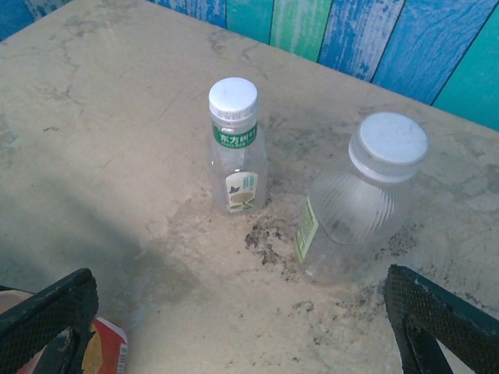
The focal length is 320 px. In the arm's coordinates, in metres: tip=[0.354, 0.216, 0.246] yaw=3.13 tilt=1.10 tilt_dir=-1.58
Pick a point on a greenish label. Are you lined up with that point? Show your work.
Greenish label: pixel (307, 229)
Where the gripper would land if lowered straight down: (242, 362)
Error right in the image ≈ 0.055 m
Error up in the image ≈ 0.090 m
Image right, in the arm's axes = (cos(yaw), sin(yaw)) = (cos(3.13), sin(3.13)) = (-1.000, 0.012)
Image up, in the arm's axes = (-sin(yaw), cos(yaw)) = (-0.012, -1.000)
Move = error right · image right + error up · image up = 0.055 · (-1.000, 0.012) + 0.090 · (-0.012, -1.000) = (-0.056, -0.089) m
Target = tip + move = (0.354, 0.216) + (-0.056, -0.089) = (0.298, 0.127) m
Length of the move = √((-0.056)² + (-0.089)²) = 0.105 m
Lined up (within 0.02 m)? 0.105 ≥ 0.02, so no
